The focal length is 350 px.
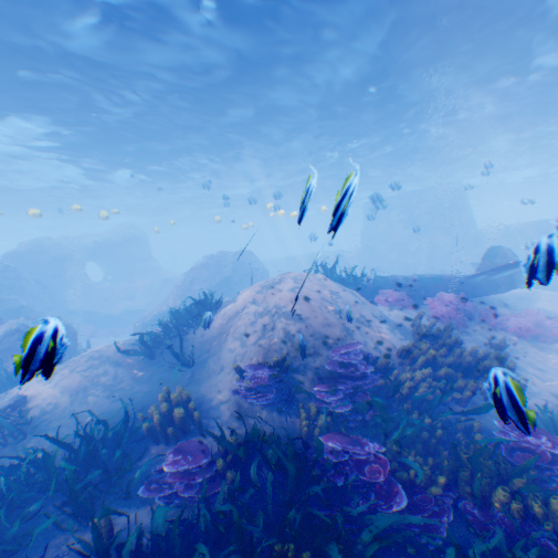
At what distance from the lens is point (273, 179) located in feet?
108

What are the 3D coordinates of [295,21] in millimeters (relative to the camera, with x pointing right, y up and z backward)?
(547, 9124, -12740)

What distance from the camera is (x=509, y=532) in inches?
190

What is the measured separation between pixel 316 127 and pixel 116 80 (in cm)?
1169

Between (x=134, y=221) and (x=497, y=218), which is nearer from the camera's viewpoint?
(x=134, y=221)

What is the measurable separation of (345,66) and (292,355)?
13.7m

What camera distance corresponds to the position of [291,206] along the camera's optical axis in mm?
46412

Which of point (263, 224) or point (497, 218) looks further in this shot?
point (497, 218)

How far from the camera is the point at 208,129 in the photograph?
21.0 m

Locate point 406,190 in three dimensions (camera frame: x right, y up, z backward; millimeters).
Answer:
(14697, 10287, -42438)

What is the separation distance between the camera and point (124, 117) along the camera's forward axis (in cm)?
1854

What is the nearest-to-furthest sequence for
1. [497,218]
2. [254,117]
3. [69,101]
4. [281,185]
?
1. [69,101]
2. [254,117]
3. [281,185]
4. [497,218]

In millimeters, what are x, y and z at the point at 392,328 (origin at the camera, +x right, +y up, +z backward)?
(3162, -1406, -10120)

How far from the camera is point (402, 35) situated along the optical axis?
46.4ft

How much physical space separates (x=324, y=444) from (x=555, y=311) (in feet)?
46.6

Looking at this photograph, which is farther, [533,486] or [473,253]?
[473,253]

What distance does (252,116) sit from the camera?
19.8 m

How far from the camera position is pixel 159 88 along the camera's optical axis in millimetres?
16138

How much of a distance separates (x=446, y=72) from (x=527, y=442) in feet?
56.0

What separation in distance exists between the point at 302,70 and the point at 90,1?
850 centimetres

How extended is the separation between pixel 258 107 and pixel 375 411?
16.9m

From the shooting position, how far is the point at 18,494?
18.5ft

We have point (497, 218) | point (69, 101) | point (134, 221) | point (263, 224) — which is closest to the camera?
point (69, 101)
